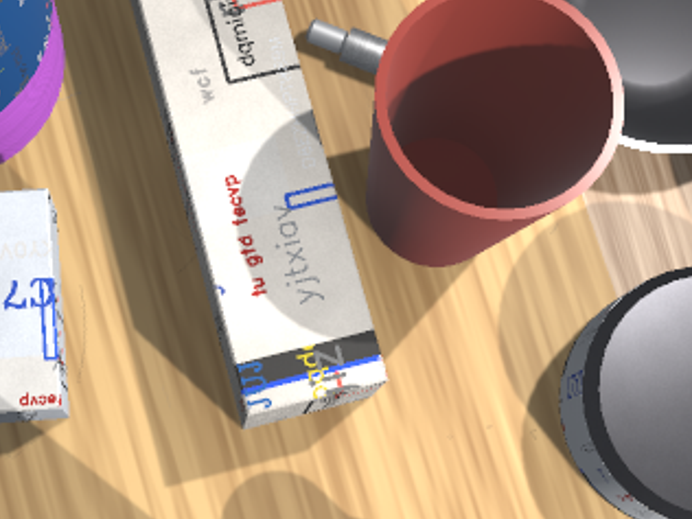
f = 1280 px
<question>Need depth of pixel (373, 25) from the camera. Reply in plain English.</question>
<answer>Depth: 465 mm.</answer>
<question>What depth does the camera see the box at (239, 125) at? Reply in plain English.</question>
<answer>The depth is 407 mm.</answer>
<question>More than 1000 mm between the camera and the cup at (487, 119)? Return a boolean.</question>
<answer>false</answer>
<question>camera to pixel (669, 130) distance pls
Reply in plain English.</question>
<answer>The depth is 456 mm.</answer>
